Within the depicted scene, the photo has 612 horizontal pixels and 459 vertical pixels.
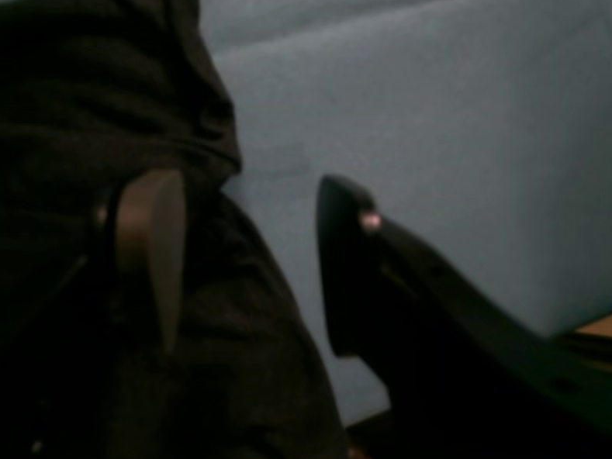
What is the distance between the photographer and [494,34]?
0.768ft

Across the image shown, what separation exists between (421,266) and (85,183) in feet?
0.366

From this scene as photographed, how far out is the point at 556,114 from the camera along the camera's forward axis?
0.243 m

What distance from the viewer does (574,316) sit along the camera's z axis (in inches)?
9.10

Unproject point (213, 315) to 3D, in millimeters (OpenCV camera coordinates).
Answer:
(-34, 31, 151)

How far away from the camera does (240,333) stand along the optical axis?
5.93 inches

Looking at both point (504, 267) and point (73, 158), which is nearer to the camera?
point (73, 158)

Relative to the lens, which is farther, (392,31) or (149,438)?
(392,31)

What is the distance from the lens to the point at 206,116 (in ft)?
0.522

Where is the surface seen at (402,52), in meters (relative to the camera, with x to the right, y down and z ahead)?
(0.046, -0.086, 0.214)

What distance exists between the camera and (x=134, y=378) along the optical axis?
5.28 inches

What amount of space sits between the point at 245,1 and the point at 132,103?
0.081 metres

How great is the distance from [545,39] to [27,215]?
0.266 meters

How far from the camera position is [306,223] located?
188 mm

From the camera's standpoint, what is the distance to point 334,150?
0.197 metres

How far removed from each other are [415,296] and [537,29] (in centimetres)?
23.0

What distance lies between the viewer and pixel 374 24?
0.691 ft

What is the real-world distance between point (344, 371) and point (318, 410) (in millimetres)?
38

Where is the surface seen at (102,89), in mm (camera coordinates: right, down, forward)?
(-73, -50, 143)

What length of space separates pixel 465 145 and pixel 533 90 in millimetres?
54
